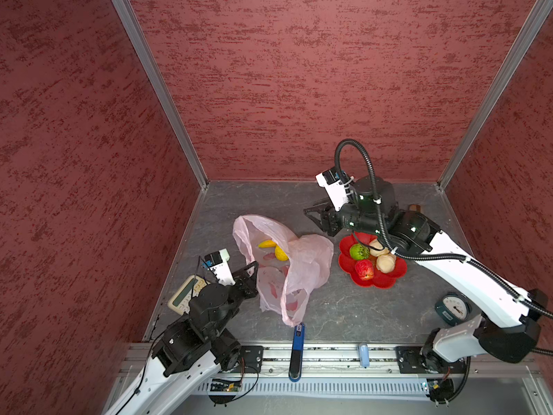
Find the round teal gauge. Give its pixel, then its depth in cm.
(451, 311), 80.2 cm
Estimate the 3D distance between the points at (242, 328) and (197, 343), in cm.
34.5
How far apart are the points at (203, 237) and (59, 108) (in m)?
0.604
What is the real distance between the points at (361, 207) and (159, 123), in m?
0.852
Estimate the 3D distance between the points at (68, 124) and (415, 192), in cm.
124.0
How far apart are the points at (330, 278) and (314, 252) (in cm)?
18.7
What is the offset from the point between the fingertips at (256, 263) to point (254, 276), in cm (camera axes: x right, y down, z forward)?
0.3, 2.9, -3.7
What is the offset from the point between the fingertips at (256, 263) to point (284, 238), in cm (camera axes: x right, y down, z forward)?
7.4, -6.4, 5.0
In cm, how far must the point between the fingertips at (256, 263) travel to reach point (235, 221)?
14.1
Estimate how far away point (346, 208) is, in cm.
55.2
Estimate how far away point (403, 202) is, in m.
1.176
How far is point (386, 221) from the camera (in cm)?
46.9
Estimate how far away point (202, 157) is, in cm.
116.7
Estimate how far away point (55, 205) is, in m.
0.547
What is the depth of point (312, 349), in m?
0.786
